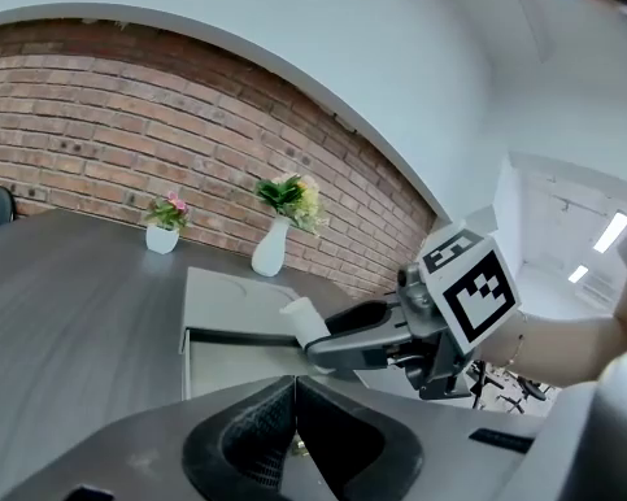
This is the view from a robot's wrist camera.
Query: Tell me the distance from the viewpoint to point (417, 247).
1) 376.8 centimetres
2) 227.3 centimetres
3) 137.2 centimetres
Result: 3
Query: Tell me the distance from the viewpoint to the box at (229, 365).
1) 31.9 centimetres
2) 49.7 centimetres
3) 20.5 centimetres
Result: 3
Query: Tell me the distance from the viewpoint to point (283, 183).
1) 58.7 centimetres
2) 29.2 centimetres
Result: 1
Query: Tell me the distance from the viewpoint to point (231, 153).
1) 116.1 centimetres
2) 63.6 centimetres
Result: 2
Query: Tell me the distance from the viewpoint to point (370, 162).
1) 181.2 centimetres
2) 49.7 centimetres
3) 94.9 centimetres
Result: 3
Query: Tell me the distance from the viewpoint to point (356, 217).
1) 59.3 centimetres
2) 169.9 centimetres
3) 100.4 centimetres
Result: 3
